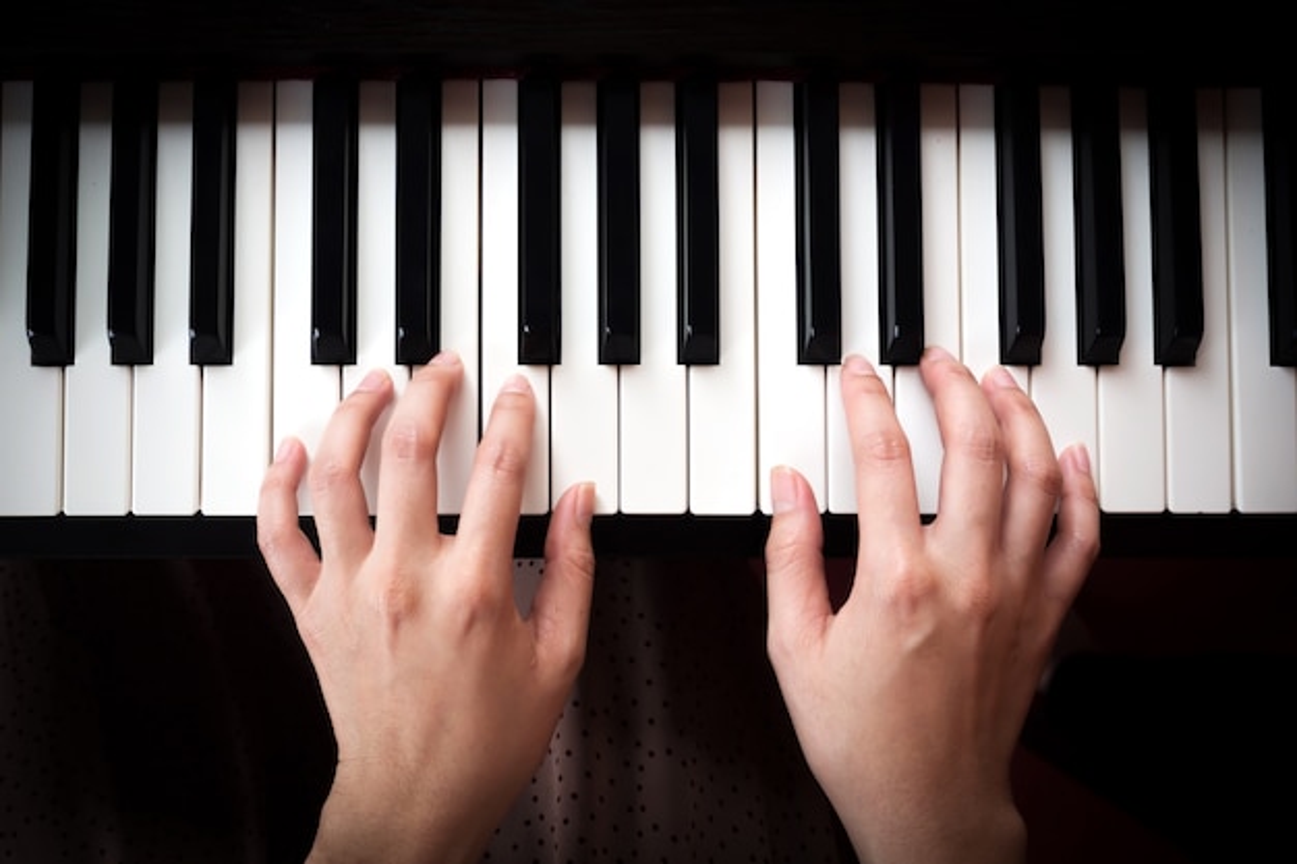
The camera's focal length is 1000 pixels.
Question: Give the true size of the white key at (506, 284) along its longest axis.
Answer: 15 centimeters

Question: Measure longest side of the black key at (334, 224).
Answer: 10 centimeters

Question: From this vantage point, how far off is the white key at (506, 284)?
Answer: 34 centimeters

